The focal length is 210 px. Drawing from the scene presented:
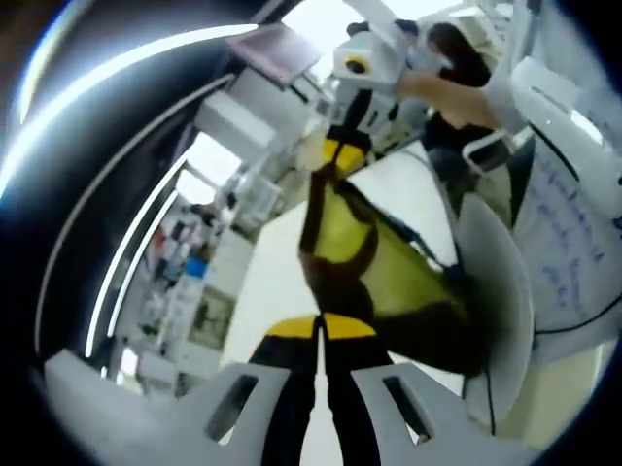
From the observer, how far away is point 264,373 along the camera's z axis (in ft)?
0.179

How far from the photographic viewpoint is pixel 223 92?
369.2 cm

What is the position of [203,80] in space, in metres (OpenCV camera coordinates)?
(-2.357, -3.046, 2.941)

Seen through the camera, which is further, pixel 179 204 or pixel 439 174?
pixel 179 204

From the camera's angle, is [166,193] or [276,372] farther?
[166,193]

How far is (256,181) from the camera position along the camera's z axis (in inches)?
110.41

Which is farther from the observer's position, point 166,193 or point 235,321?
point 166,193

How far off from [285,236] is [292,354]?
3.644 ft

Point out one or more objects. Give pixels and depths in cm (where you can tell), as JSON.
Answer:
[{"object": "white table", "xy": [276, 282], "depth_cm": 97.1}, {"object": "chair", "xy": [501, 291]}, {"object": "limp yellow shirt", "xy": [374, 257]}]

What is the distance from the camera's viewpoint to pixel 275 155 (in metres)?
3.458

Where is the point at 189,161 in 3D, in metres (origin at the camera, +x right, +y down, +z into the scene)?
(-4.283, -2.202, 5.640)

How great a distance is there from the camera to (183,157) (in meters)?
4.947

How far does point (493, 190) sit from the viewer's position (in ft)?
3.452

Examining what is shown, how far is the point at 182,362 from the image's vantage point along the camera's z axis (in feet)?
5.093

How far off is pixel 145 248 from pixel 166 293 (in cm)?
195.3

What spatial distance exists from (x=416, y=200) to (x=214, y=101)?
4.718 meters

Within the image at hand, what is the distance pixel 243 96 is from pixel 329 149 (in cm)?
556.0

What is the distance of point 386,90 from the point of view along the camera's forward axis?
0.190m
